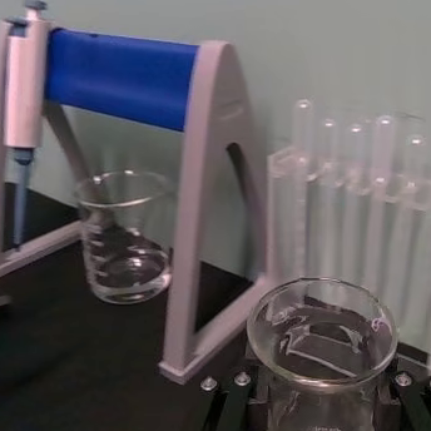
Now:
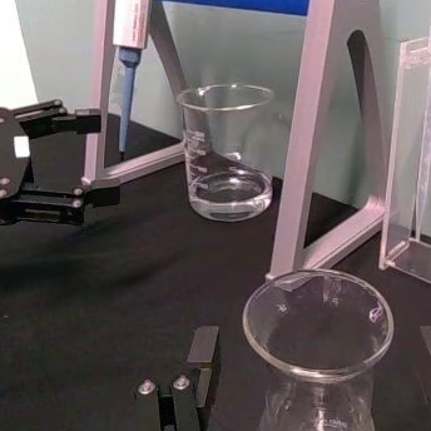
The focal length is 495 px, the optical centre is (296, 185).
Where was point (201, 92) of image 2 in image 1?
[98, 180]
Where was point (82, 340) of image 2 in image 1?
out of view
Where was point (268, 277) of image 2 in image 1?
[162, 366]
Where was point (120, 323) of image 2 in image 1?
[14, 429]
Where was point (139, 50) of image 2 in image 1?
[32, 149]
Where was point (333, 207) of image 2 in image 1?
[229, 282]
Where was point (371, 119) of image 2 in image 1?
[254, 210]
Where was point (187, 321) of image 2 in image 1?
[81, 419]
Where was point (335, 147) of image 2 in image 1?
[228, 227]
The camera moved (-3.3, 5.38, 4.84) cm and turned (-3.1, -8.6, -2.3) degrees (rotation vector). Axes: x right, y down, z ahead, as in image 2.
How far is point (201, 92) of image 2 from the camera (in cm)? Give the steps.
In image 1: (98, 180)
Lens distortion: small
Corrected for the turn = (98, 180) rotated by (3.1, 8.6, 2.3) degrees = (180, 148)
Shift in y = 148 − 92 = 56 px
Pixels from centre = 148 − 185 = -37 px
Depth = (focal length × move down − pixels from centre × move ahead) ÷ shift = (495 × 5.38 − (-37) × 4.84) ÷ 56 = (2663.1 − (-179.08)) ÷ 56 = 2842.18 ÷ 56 = 50.8 cm
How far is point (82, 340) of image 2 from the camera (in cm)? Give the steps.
In image 1: out of view, so can't triangulate
Estimated depth ≈ 33.5 cm
